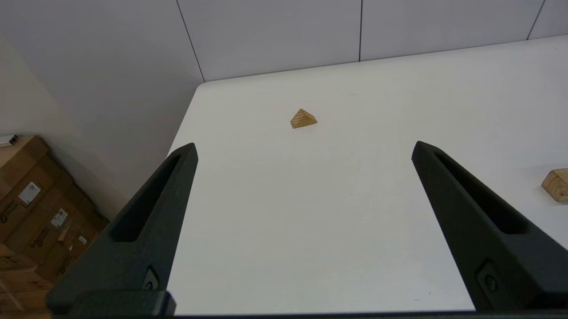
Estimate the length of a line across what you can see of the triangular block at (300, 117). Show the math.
Actual size ≈ 4.1 cm
Opposite edges: (291, 120), (311, 115)
Apparent size = √((311 - 291)² + (120 - 115)²) = 21 px
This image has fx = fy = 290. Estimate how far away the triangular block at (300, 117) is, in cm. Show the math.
Distance from the camera = focal length · actual size / apparent size = 290 · 4.1 / 21 = 56.6 cm
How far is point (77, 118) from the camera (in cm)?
80.1
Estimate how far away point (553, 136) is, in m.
0.45
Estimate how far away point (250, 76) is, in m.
0.72
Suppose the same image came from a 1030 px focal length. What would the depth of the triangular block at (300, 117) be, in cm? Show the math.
Distance from the camera = focal length · actual size / apparent size = 1030 · 4.1 / 21 = 201.1 cm
